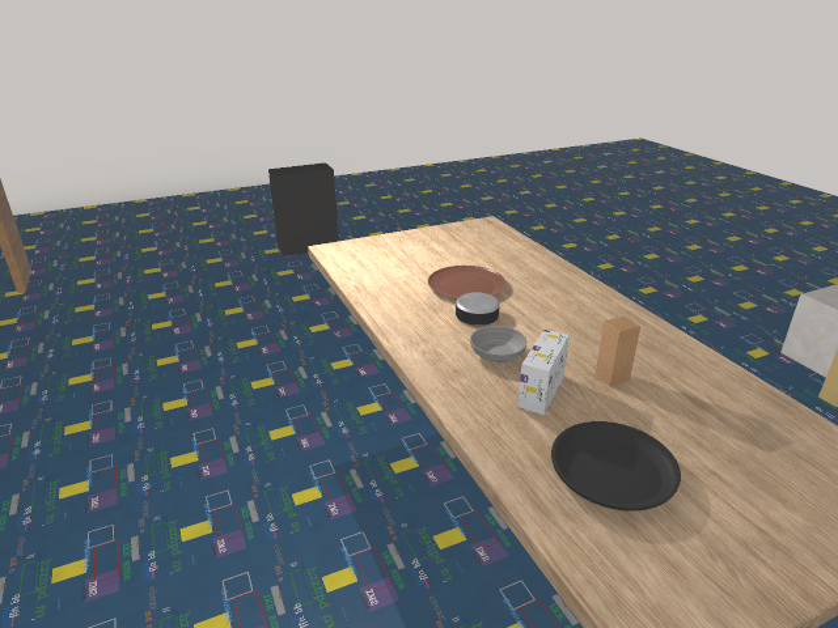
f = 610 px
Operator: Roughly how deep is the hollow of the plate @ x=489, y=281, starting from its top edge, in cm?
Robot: 1
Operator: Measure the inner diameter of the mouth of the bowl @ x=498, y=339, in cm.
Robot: 10
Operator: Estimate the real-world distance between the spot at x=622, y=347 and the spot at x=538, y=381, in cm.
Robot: 16
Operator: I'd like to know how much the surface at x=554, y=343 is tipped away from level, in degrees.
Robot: 1
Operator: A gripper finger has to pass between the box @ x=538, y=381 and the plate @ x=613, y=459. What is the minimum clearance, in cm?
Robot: 6
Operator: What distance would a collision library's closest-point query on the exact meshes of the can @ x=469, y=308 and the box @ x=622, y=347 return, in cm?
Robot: 23
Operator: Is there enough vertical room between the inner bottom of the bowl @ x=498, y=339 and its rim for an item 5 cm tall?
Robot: No
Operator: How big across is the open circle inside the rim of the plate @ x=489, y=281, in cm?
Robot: 17
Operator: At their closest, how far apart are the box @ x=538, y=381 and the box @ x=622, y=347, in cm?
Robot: 5
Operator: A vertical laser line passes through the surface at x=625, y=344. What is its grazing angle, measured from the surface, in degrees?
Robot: 0
